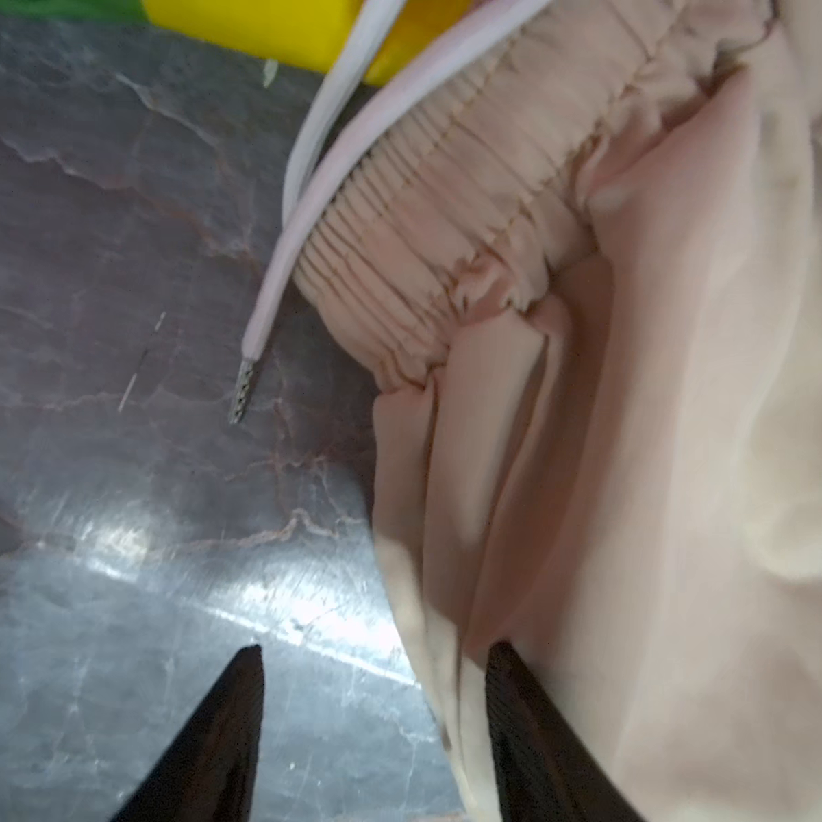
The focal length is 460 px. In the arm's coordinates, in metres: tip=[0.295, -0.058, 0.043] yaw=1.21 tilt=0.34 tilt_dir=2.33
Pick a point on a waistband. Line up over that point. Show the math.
Waistband: pixel (440, 235)
Going straight down, the gripper lands at: (351, 580)
Gap right in the picture ~ 0.016 m
Gap up in the picture ~ 0.082 m
Picture right, in the arm's axes = (cos(yaw), sin(yaw)) = (cos(1.21), sin(1.21)) = (0.353, 0.936)
Picture up, in the arm's axes = (-sin(yaw), cos(yaw)) = (-0.936, 0.353)
Move = gap right * picture right + gap up * picture up = 0.016 * (0.353, 0.936) + 0.082 * (-0.936, 0.353) = (-0.071, 0.044) m
New position = tip + move = (0.295, -0.058) + (-0.071, 0.044) = (0.224, -0.014) m
Distance to move = sqrt((-0.071)**2 + 0.044**2) = 0.084 m
Lined up before the move (within 0.02 m)? 0.084 >= 0.02, so no
